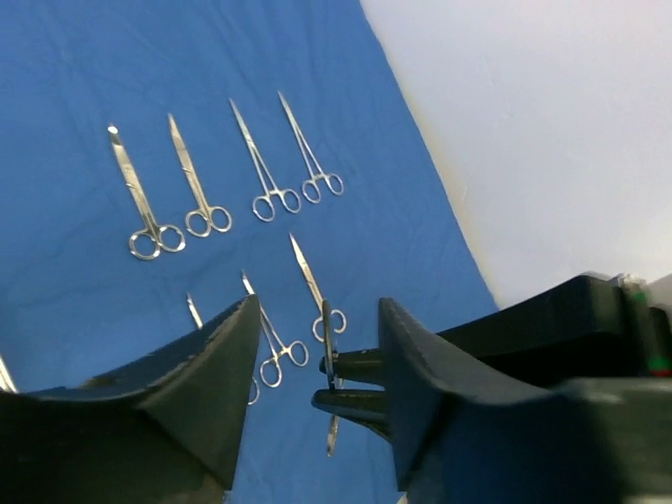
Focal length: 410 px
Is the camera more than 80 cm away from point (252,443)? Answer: No.
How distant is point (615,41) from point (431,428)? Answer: Just about 72.2 cm.
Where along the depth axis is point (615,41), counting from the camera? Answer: 58.0 cm or so.
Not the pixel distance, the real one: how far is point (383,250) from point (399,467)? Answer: They're about 51.2 cm apart.
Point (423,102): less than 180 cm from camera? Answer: Yes.
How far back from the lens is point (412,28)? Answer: The camera is 75.3 cm from point (412,28).
